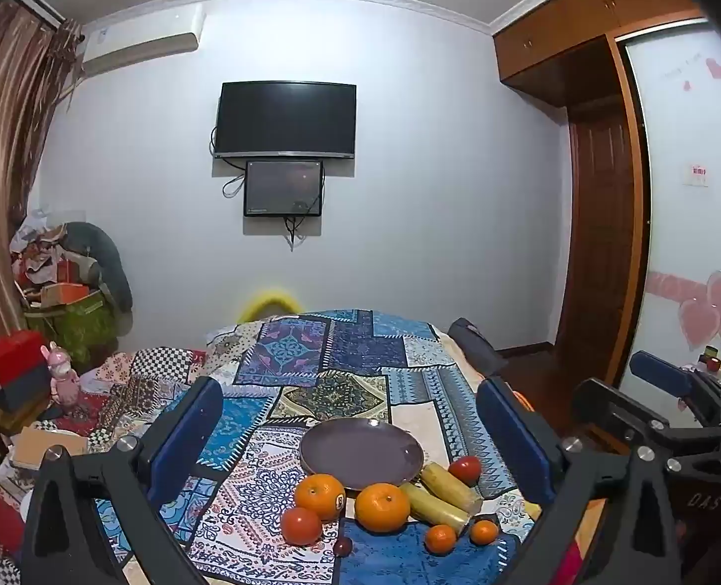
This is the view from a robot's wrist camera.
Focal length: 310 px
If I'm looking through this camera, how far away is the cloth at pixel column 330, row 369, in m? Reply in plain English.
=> Relative to the camera, the cloth at pixel column 330, row 369 sits at a depth of 0.71 m.
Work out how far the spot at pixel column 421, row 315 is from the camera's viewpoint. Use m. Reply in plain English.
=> The spot at pixel column 421, row 315 sits 1.85 m from the camera.
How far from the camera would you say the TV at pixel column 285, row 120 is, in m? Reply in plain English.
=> The image puts the TV at pixel column 285, row 120 at a depth of 1.34 m.
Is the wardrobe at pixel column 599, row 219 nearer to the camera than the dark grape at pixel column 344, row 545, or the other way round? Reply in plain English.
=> In this photo, of the dark grape at pixel column 344, row 545 and the wardrobe at pixel column 599, row 219, the one closer to the camera is the dark grape.
